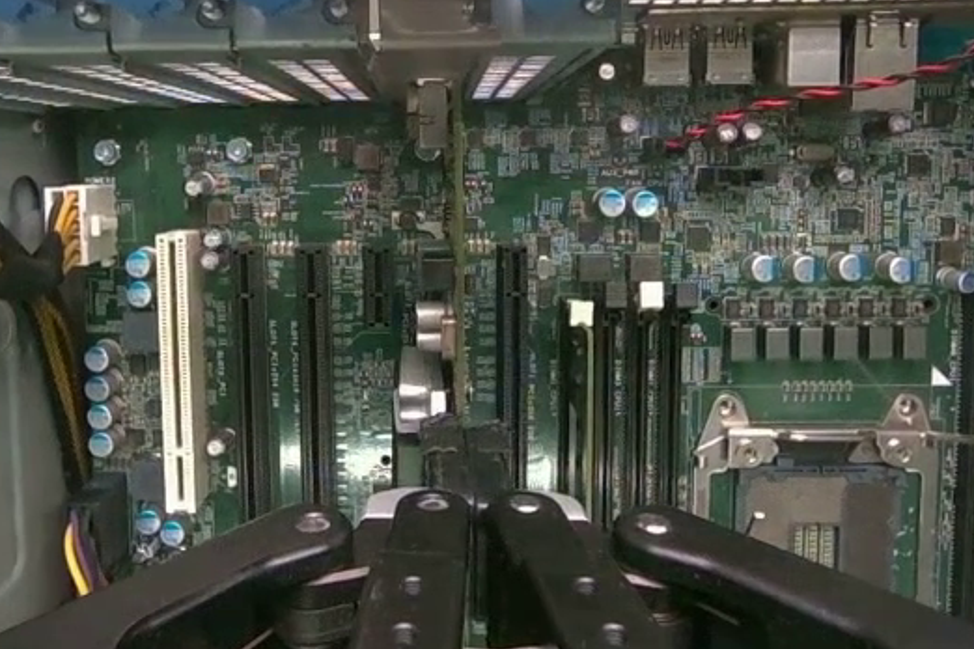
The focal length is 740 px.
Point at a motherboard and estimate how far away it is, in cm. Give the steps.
Position in the image: (708, 323)
Opposite edges: (89, 287), (961, 334)
Size in the image = sqrt((961 - 89)**2 + (334 - 287)**2) = 873 px
True size ~ 27.0 cm
Distance from the camera = focal length * true size / size in the image = 740 * 27.0 / 873 = 22.9 cm
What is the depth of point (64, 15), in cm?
11.6
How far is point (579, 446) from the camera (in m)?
0.226
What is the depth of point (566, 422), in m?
0.227
